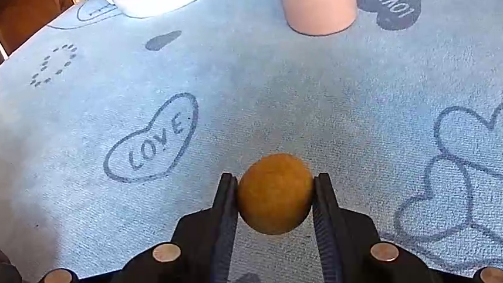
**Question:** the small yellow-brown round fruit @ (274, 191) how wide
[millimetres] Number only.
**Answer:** 25

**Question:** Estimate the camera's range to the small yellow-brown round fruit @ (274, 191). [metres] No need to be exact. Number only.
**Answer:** 0.11

